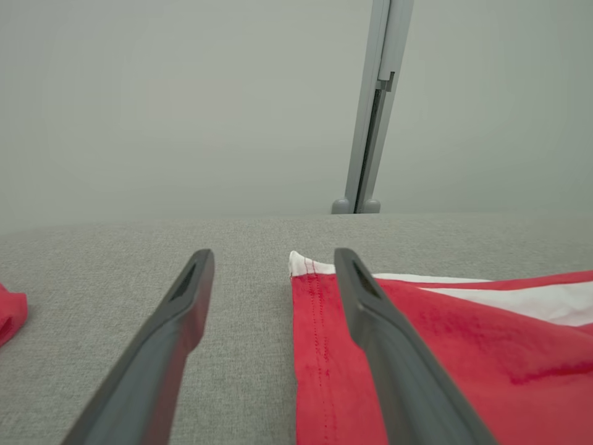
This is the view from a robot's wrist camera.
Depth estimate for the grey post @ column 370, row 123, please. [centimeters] 66.6 centimeters
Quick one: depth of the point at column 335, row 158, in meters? 0.674 meters
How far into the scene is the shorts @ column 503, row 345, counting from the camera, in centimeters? 18.0 centimeters
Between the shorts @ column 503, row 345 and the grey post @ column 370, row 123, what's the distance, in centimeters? 56.5 centimeters
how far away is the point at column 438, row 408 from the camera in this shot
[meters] 0.055 meters
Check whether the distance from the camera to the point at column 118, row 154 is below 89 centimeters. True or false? true
